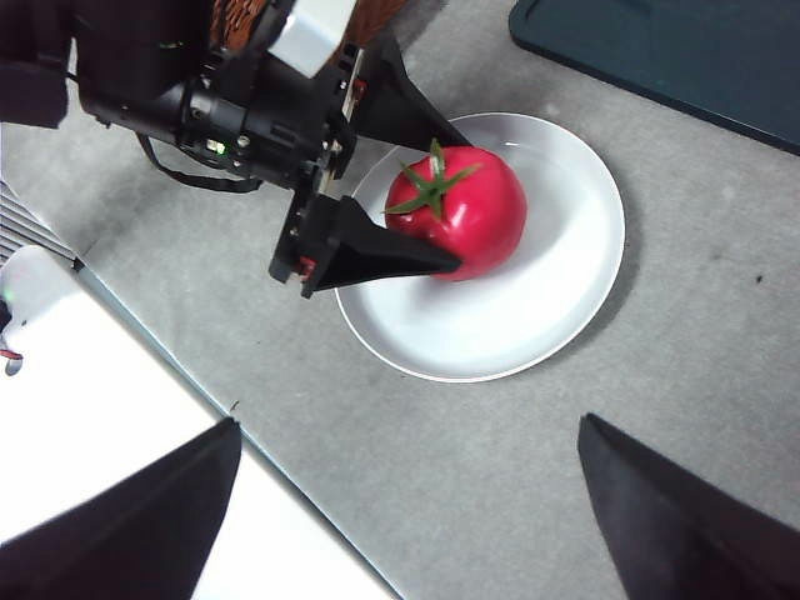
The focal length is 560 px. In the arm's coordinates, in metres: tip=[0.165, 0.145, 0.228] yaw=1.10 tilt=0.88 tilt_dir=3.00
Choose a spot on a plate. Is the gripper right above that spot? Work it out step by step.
Plate: pixel (563, 269)
Going straight down, the gripper lands at: (551, 516)
Error right in the picture ~ 0.022 m
Error up in the picture ~ 0.137 m
Picture right, in the arm's axes = (cos(yaw), sin(yaw)) = (cos(1.10), sin(1.10)) = (0.454, 0.891)
Picture up, in the arm's axes = (-sin(yaw), cos(yaw)) = (-0.891, 0.454)
Move = error right * picture right + error up * picture up = 0.022 * (0.454, 0.891) + 0.137 * (-0.891, 0.454) = (-0.112, 0.082) m
Target = tip + move = (0.165, 0.145) + (-0.112, 0.082) = (0.053, 0.227) m
Length of the move = sqrt((-0.112)**2 + 0.082**2) = 0.139 m
Lined up (within 0.02 m)? 0.139 >= 0.02, so no
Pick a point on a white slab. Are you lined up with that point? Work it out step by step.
White slab: pixel (114, 463)
Going straight down, the gripper lands at: (551, 516)
Error right in the picture ~ -0.298 m
Error up in the picture ~ 0.040 m
Picture right, in the arm's axes = (cos(yaw), sin(yaw)) = (cos(1.10), sin(1.10)) = (0.454, 0.891)
Picture up, in the arm's axes = (-sin(yaw), cos(yaw)) = (-0.891, 0.454)
Move = error right * picture right + error up * picture up = -0.298 * (0.454, 0.891) + 0.040 * (-0.891, 0.454) = (-0.171, -0.247) m
Target = tip + move = (0.165, 0.145) + (-0.171, -0.247) = (-0.006, -0.102) m
Length of the move = sqrt((-0.171)**2 + (-0.247)**2) = 0.300 m
Lined up (within 0.02 m)? 0.300 >= 0.02, so no
